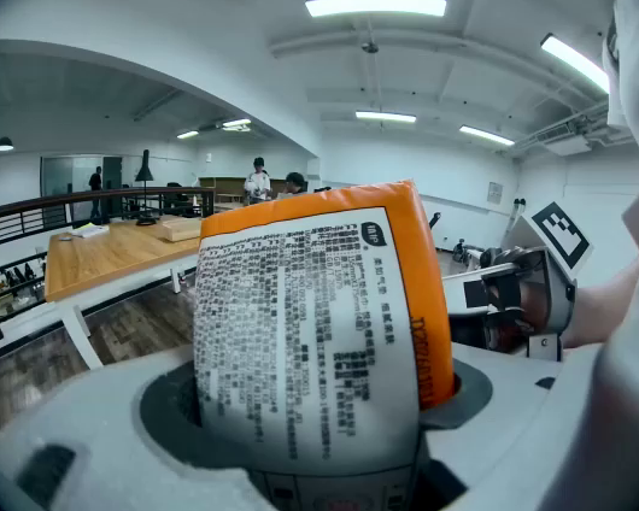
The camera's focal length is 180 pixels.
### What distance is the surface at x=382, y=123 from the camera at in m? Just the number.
3.81

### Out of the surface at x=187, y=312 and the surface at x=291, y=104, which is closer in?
surface at x=187, y=312

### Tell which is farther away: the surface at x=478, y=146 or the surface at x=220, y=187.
surface at x=220, y=187

